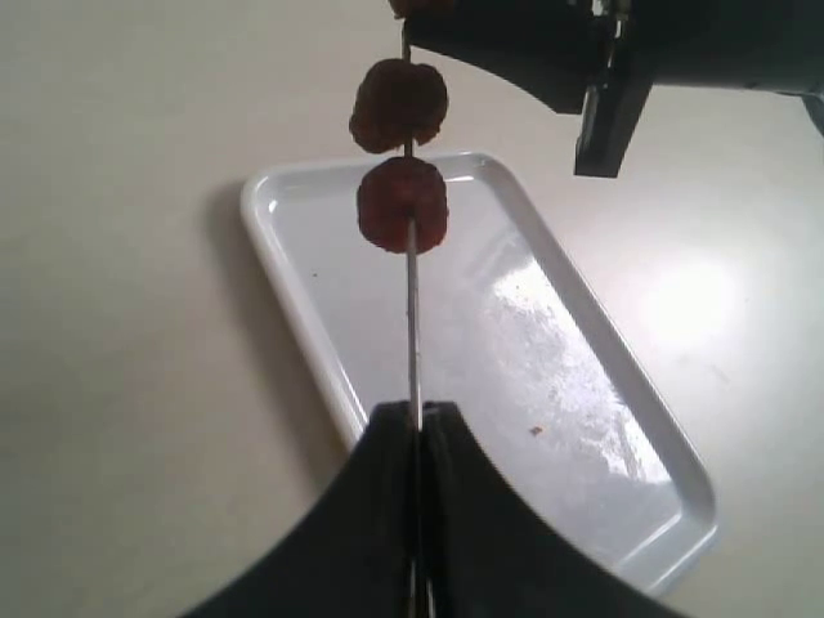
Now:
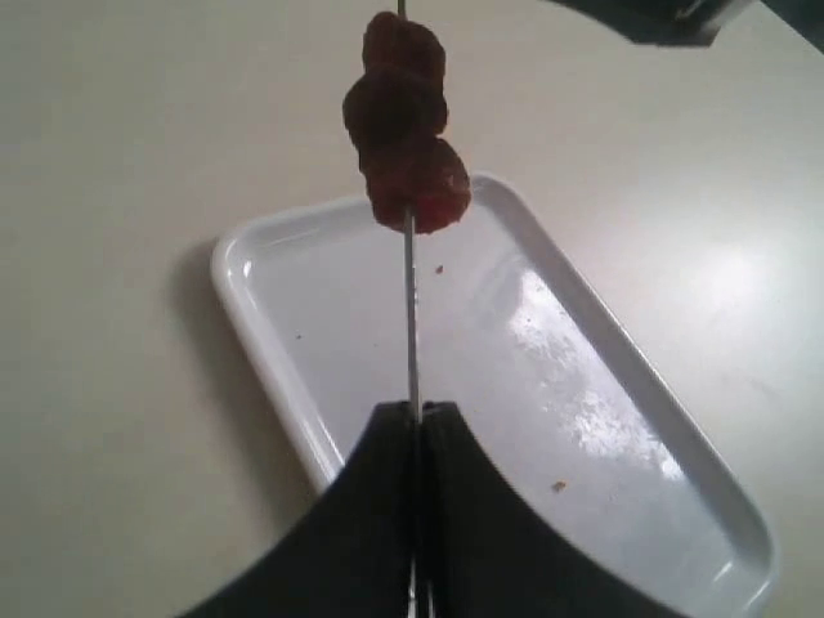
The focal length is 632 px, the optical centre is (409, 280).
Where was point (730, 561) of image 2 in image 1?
[679, 512]
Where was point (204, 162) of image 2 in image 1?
[235, 111]
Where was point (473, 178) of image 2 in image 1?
[477, 156]
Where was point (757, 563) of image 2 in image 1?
[702, 516]
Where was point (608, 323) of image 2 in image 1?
[588, 299]
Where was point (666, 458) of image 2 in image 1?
[629, 420]
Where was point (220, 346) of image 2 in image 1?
[245, 275]
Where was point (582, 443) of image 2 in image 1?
[558, 398]
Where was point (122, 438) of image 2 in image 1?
[157, 341]
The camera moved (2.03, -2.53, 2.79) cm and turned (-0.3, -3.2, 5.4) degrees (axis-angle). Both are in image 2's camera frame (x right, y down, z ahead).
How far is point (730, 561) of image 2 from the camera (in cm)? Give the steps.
Match in image 1: (679, 512)
Lens distortion: small
With the camera's turn undone = (679, 512) rotated by (0.3, 3.2, -5.4) degrees = (742, 486)
Shift in y = 486 - 561 = -75 px
Pixels from centre = 486 - 280 = 206 px
Depth = (focal length * move down - pixels from centre * move ahead) / shift = (632 * (-2.53) - 206 * 2.79) / (-75) = (-1598.96 - 574.74) / (-75) = -2173.7 / (-75) = 29.0 cm
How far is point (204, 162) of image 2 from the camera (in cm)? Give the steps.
Match in image 1: (235, 111)
Lens distortion: small
With the camera's turn undone = (235, 111) rotated by (0.3, 3.2, -5.4) degrees = (257, 125)
Shift in x = 257 - 204 = 53 px
Pixels from centre = 257 - 409 = -152 px
Depth = (focal length * move right - pixels from centre * move ahead) / shift = (632 * 2.03 - (-152) * 2.79) / 53 = (1282.96 - (-424.08)) / 53 = 1707.04 / 53 = 32.2 cm
